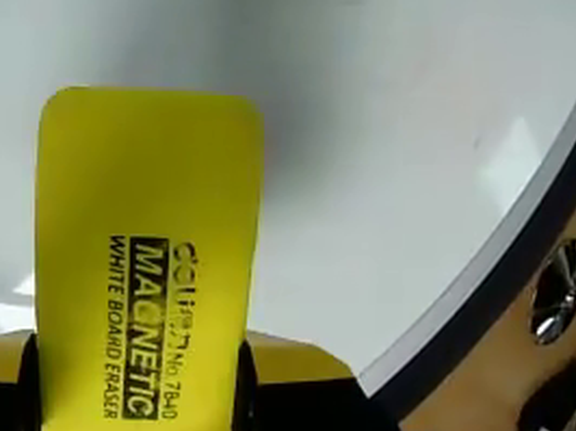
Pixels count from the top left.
Relative to the camera, the surface at (518, 146) sits at a depth of 0.244 m.
The surface at (395, 159) lies at roughly 0.213 m from the camera.
Measured from the camera, the surface at (356, 371) is 0.228 m away.
Measured in 3D, the distance from the surface at (330, 48) to the surface at (384, 131) is 0.045 m.
The surface at (330, 48) is farther from the camera than the surface at (126, 146) by 0.108 m.
